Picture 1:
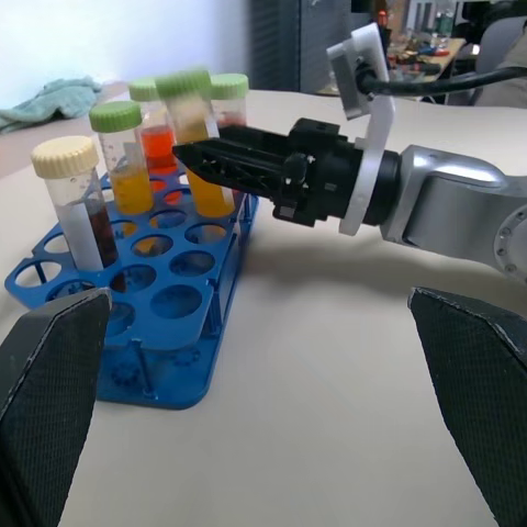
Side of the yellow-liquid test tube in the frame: left.
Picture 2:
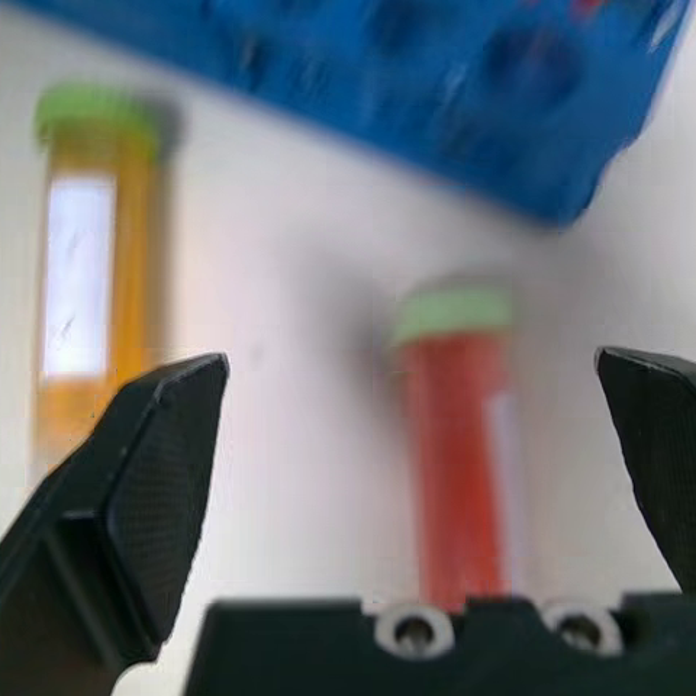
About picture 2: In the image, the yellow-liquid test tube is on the left.
